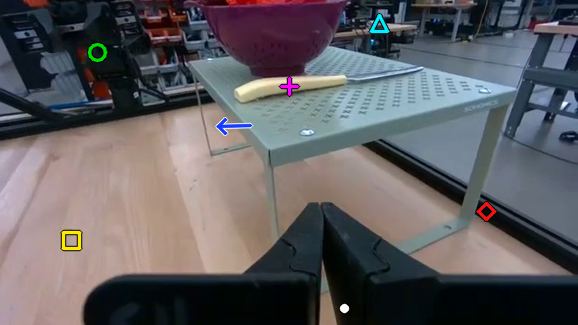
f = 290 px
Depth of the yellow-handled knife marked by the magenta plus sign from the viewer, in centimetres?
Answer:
25.5
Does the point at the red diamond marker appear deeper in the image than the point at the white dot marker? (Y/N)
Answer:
Y
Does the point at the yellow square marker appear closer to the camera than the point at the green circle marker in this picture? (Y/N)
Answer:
Y
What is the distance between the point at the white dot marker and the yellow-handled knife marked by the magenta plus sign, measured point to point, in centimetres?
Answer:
20.9
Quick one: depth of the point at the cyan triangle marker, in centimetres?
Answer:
282.0
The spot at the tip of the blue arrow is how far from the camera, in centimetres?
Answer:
59.9
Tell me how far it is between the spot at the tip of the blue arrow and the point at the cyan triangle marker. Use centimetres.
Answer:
276.2
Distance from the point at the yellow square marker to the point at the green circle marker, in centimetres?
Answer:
42.4
